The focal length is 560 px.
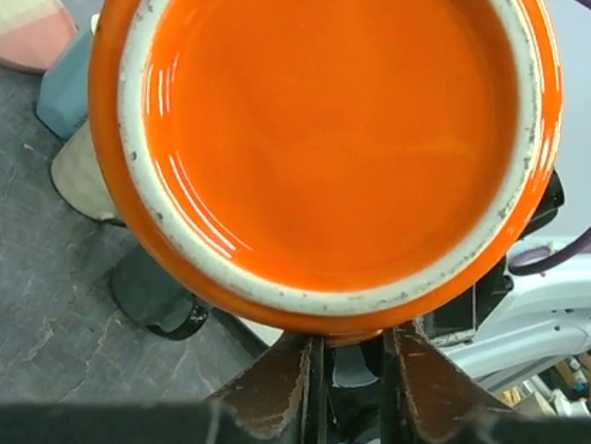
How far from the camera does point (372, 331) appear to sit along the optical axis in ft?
0.354

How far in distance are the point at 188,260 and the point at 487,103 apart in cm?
5.9

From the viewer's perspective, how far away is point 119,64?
93 mm

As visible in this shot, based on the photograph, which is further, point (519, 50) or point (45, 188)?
point (45, 188)

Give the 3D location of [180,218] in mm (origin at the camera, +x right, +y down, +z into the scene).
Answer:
(-19, -1, 97)

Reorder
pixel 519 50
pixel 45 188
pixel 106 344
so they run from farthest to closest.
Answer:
pixel 45 188 → pixel 106 344 → pixel 519 50

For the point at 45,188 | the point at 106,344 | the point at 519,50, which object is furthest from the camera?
the point at 45,188

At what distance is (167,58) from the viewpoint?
0.094 meters

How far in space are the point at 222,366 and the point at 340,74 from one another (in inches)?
19.46

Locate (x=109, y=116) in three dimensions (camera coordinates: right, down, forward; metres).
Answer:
(-0.030, -0.017, 0.096)

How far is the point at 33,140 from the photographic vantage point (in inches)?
21.58

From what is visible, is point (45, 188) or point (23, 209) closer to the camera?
point (23, 209)

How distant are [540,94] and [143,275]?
1.423 ft

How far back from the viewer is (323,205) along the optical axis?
0.326ft

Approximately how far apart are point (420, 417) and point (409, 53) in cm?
5.9

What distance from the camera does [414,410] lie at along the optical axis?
71 mm

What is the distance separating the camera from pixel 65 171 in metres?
0.522

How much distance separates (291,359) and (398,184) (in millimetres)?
36

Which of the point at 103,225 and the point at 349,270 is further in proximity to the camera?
the point at 103,225

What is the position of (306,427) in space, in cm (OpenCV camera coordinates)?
(0.1, 2.7, 7.3)

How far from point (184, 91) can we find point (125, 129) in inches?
0.46

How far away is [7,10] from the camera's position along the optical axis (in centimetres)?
62.7

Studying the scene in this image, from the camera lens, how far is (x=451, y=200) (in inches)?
3.84
